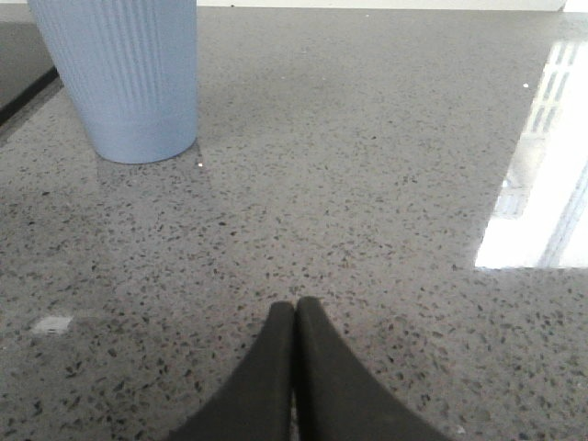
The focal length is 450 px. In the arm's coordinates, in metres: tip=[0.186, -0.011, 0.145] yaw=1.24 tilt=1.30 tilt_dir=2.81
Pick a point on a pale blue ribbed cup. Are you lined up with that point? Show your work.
Pale blue ribbed cup: pixel (123, 54)
Going straight down, the gripper lands at: (300, 401)
Error right in the picture ~ -0.074 m
Error up in the picture ~ 0.126 m
Picture right, in the arm's axes = (cos(yaw), sin(yaw)) = (cos(1.24), sin(1.24)) = (0.325, 0.946)
Picture up, in the arm's axes = (-sin(yaw), cos(yaw)) = (-0.946, 0.325)
Move = error right * picture right + error up * picture up = -0.074 * (0.325, 0.946) + 0.126 * (-0.946, 0.325) = (-0.143, -0.029) m
Target = tip + move = (0.186, -0.011) + (-0.143, -0.029) = (0.043, -0.040) m
Distance to move = sqrt((-0.143)**2 + (-0.029)**2) = 0.146 m
Lined up (within 0.02 m)? 0.146 >= 0.02, so no
